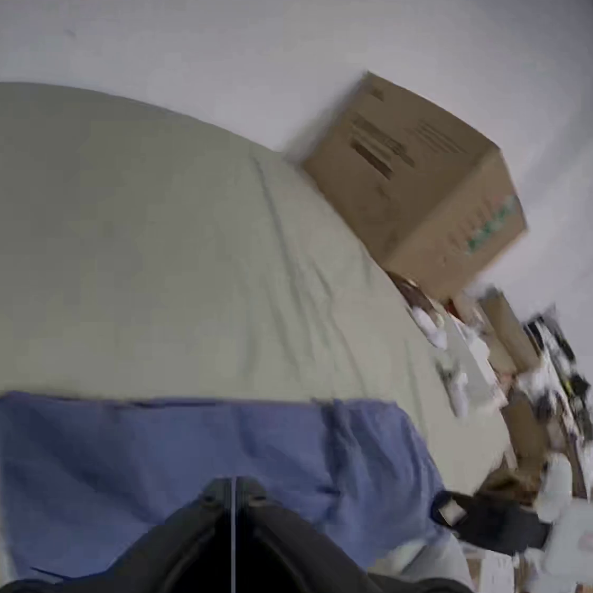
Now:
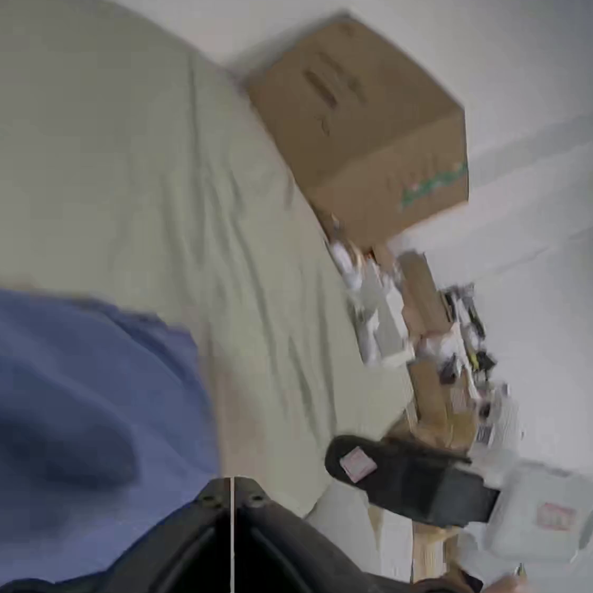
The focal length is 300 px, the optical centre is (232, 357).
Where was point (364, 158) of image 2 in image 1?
[425, 220]
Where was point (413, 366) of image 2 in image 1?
[506, 410]
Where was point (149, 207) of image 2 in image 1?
[265, 320]
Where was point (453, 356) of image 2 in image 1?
[545, 390]
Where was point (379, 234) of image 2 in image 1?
[455, 284]
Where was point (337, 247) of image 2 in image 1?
[418, 311]
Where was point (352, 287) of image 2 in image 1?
[438, 346]
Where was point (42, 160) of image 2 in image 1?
[178, 292]
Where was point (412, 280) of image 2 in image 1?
[494, 319]
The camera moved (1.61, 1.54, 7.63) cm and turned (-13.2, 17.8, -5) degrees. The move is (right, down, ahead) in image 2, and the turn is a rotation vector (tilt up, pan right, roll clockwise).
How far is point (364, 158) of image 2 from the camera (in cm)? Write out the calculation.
Same point in image 1: (425, 220)
Lens distortion: too large to triangulate
Depth ≈ 58.6 cm
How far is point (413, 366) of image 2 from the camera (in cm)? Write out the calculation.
Same point in image 1: (506, 410)
Lens distortion: too large to triangulate
Depth ≈ 139.9 cm
